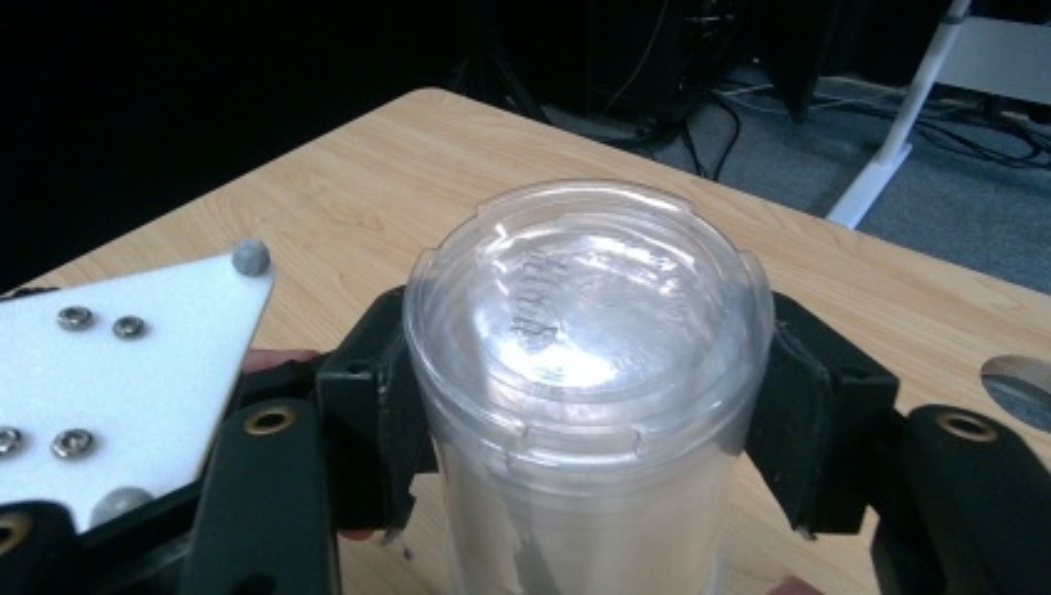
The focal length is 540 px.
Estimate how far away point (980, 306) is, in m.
0.318
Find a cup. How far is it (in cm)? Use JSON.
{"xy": [588, 303], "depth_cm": 8.2}
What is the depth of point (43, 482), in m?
0.069
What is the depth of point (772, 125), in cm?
168.0
